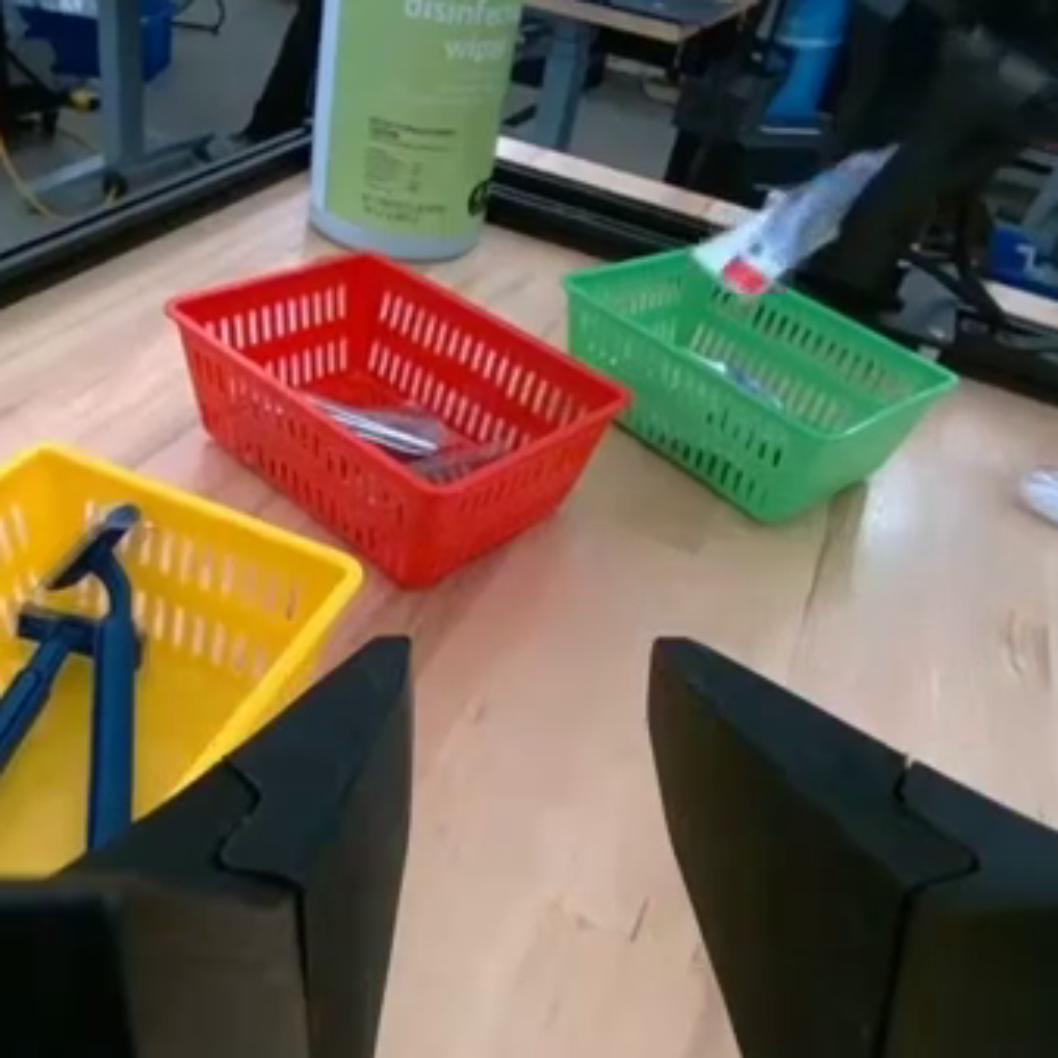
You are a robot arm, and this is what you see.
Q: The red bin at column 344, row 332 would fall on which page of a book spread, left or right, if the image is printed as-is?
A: Left.
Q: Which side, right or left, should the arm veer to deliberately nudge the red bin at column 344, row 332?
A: Left.
